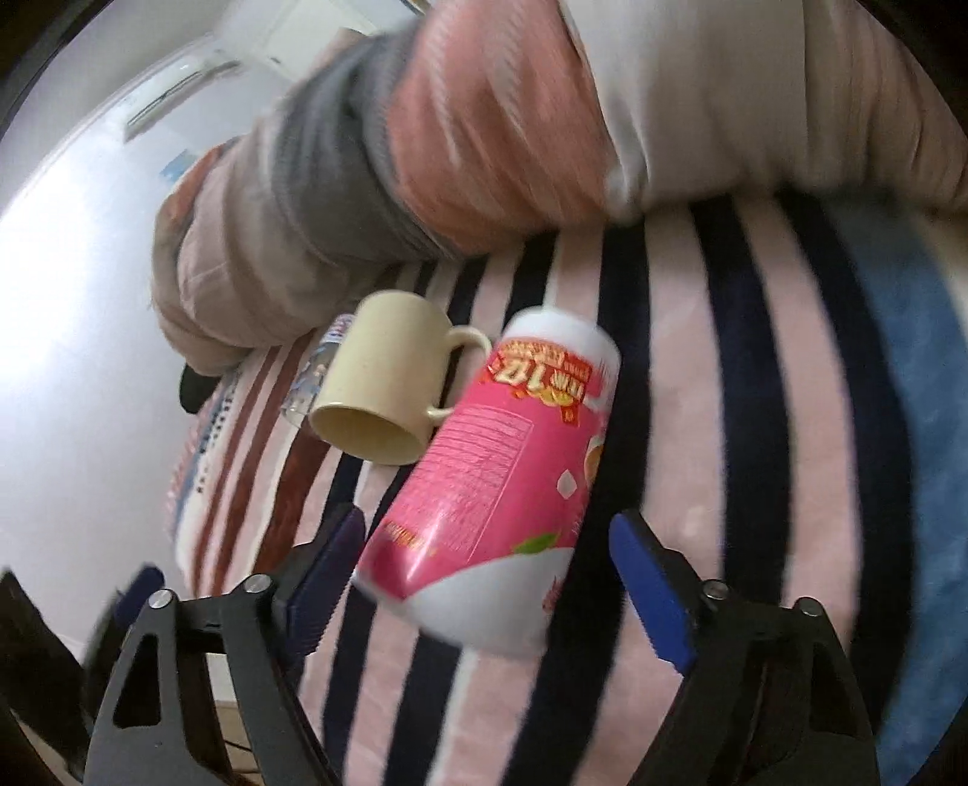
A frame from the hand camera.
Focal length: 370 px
### Tell me the width of the cup at 469,555 in the real world. Reply in plain English.
Around 5.8cm across.

### Which is closer to where the photo was taken from, the small bottle or the cup at 469,555? Reply in plain English.
The cup is in front.

### Estimate the true distance between the small bottle at 300,396 and the cup at 469,555. Reply in plain English.
Somewhere around 24.1cm.

